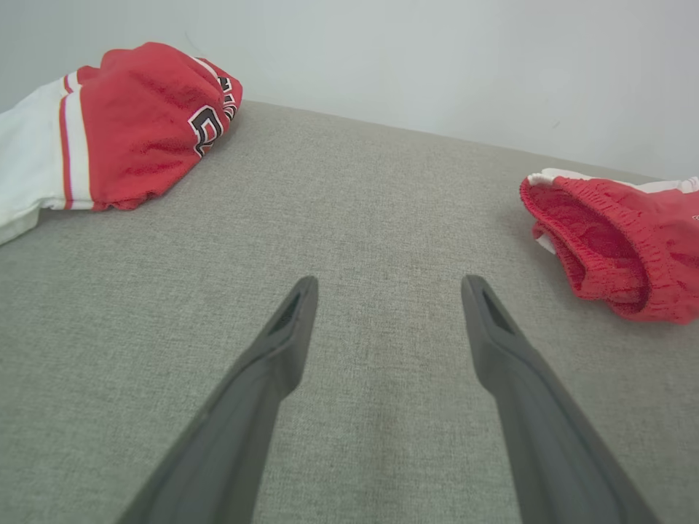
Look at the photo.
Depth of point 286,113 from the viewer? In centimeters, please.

42.4 cm

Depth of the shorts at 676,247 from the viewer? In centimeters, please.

19.3 cm

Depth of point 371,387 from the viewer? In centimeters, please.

17.9 cm

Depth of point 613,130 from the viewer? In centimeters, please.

56.8 cm

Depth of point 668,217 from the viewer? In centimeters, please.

19.5 cm

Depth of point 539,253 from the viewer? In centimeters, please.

25.6 cm

